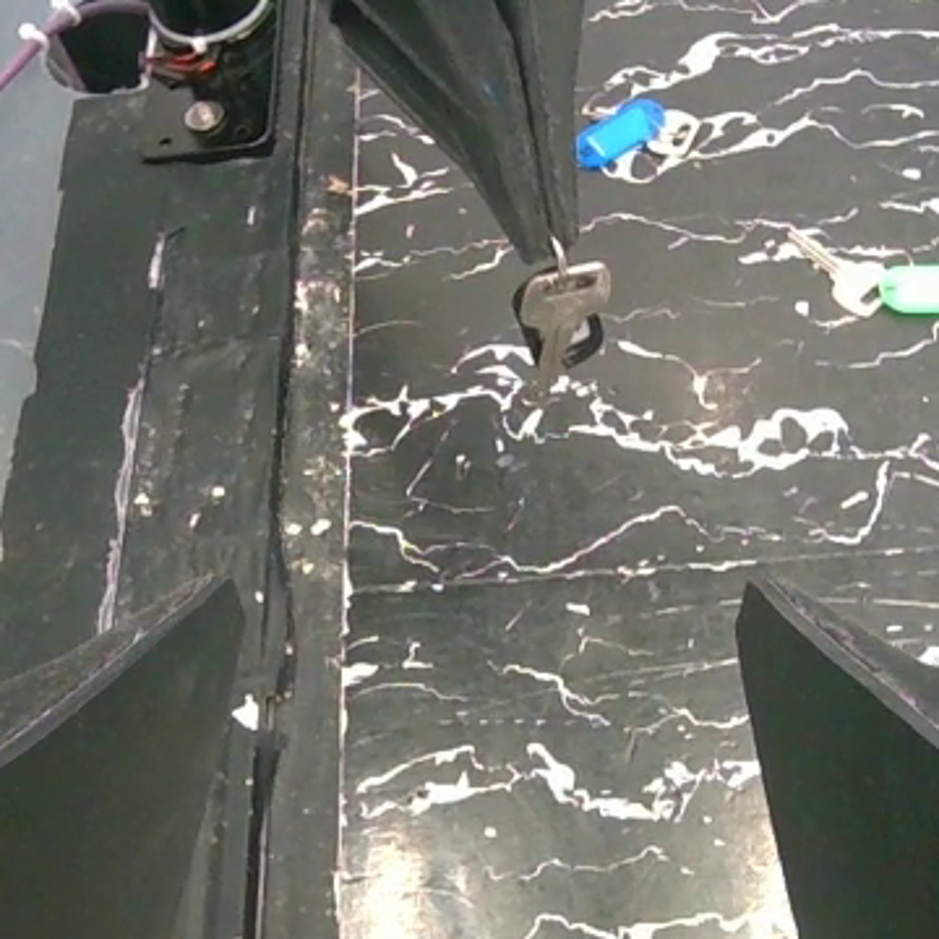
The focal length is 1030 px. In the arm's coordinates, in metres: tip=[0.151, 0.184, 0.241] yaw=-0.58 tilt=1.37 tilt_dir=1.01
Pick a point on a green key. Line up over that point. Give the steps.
Green key: at (927, 288)
Spot straight below the gripper: (560, 849)
Error right in the image ≈ 0.160 m
Error up in the image ≈ 0.217 m
Image right, in the arm's axes = (cos(yaw), sin(yaw)) = (cos(-0.58), sin(-0.58)) = (0.836, -0.548)
Image up, in the arm's axes = (-sin(yaw), cos(yaw)) = (0.548, 0.836)
Move = error right * image right + error up * image up = 0.160 * (0.836, -0.548) + 0.217 * (0.548, 0.836) = (0.253, 0.094) m
Goal = tip + move = (0.151, 0.184) + (0.253, 0.094) = (0.404, 0.278) m
Length of the move = sqrt(0.253^2 + 0.094^2) = 0.270 m
Lined up before the move (within 0.02 m)? 0.270 >= 0.02, so no
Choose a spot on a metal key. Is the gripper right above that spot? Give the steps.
Metal key: at (562, 296)
Spot straight below the gripper: (560, 849)
Error right in the image ≈ 0.010 m
Error up in the image ≈ 0.112 m
Image right, in the arm's axes = (cos(yaw), sin(yaw)) = (cos(-0.58), sin(-0.58)) = (0.836, -0.548)
Image up, in the arm's axes = (-sin(yaw), cos(yaw)) = (0.548, 0.836)
Move = error right * image right + error up * image up = 0.010 * (0.836, -0.548) + 0.112 * (0.548, 0.836) = (0.070, 0.088) m
Goal = tip + move = (0.151, 0.184) + (0.070, 0.088) = (0.221, 0.272) m
Length of the move = sqrt(0.070^2 + 0.088^2) = 0.112 m
Lined up (within 0.02 m)? 0.112 >= 0.02, so no
